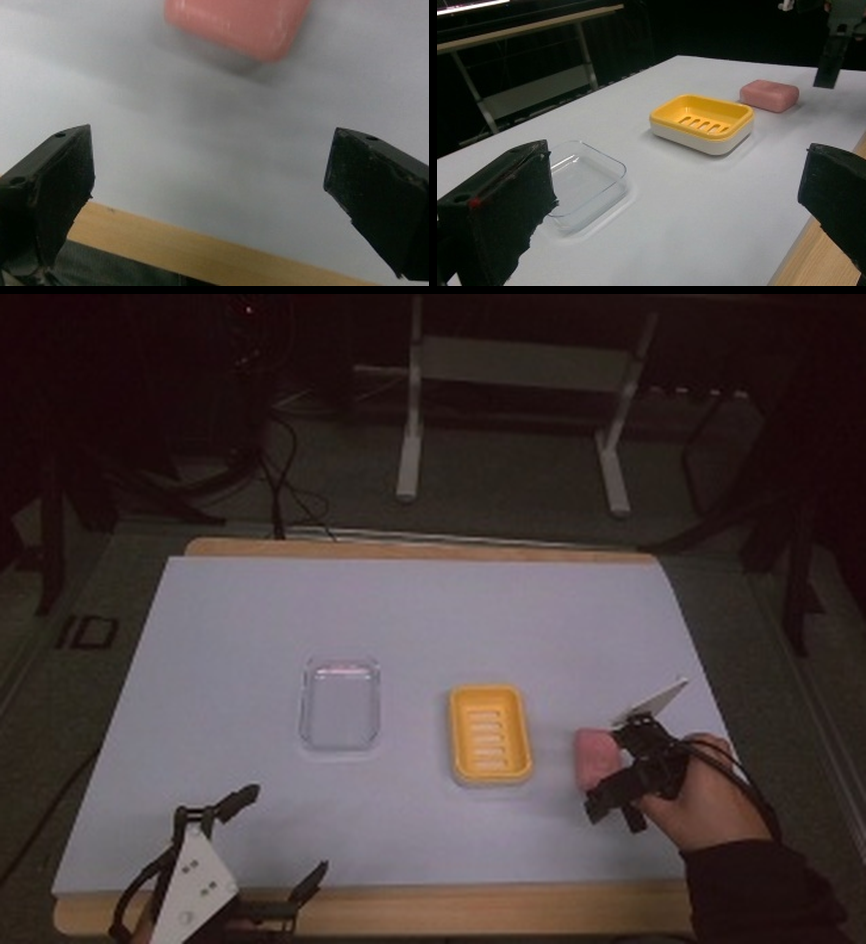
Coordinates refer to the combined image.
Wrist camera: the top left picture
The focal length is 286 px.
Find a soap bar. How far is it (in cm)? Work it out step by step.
Location: (244, 7)
Edges: (166, 16), (303, 16)
Size in the image = 303 - 166 = 137 px
Physical size ≈ 5.3 cm
Distance = focal length * physical size / size in the image = 286 * 5.3 / 137 = 11.1 cm
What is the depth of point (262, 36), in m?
0.109
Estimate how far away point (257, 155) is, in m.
0.151
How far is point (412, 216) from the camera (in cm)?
6.4
